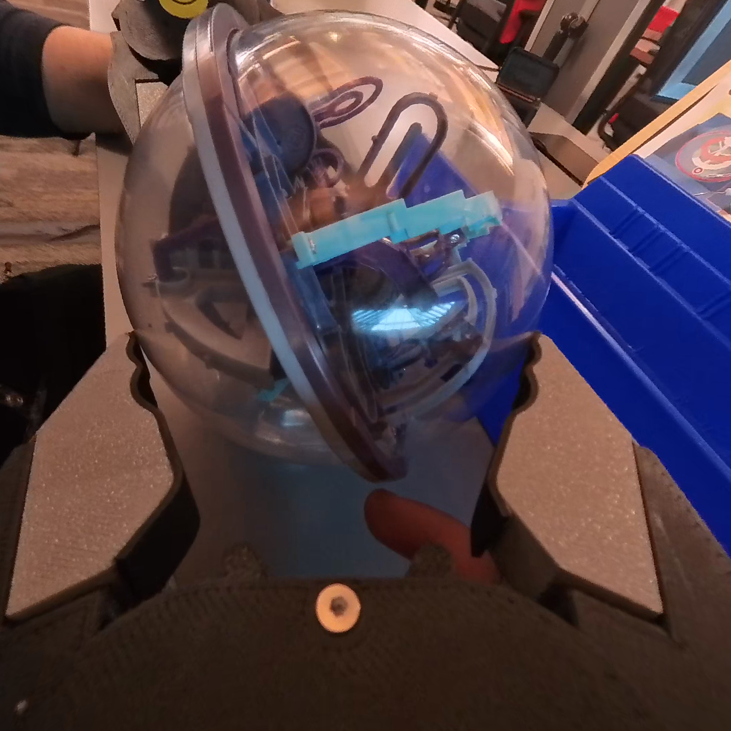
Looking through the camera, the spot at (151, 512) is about 6.3 centimetres away.
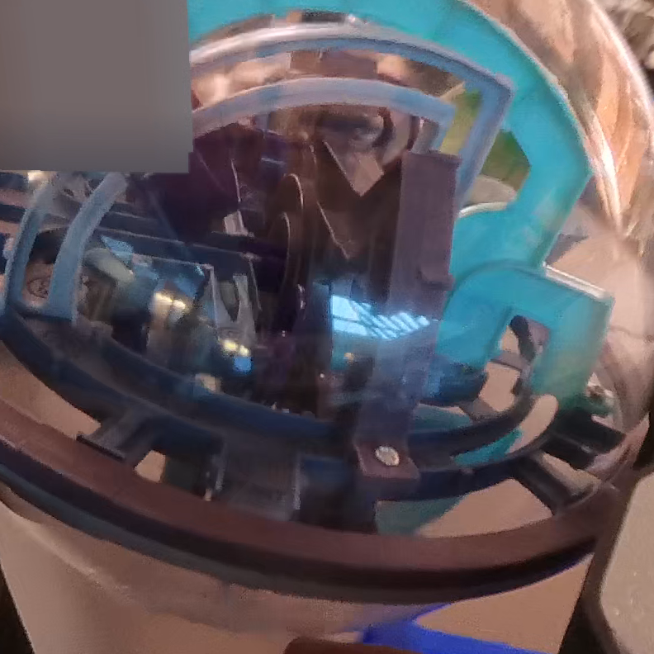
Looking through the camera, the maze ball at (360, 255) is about 9.7 centimetres away.
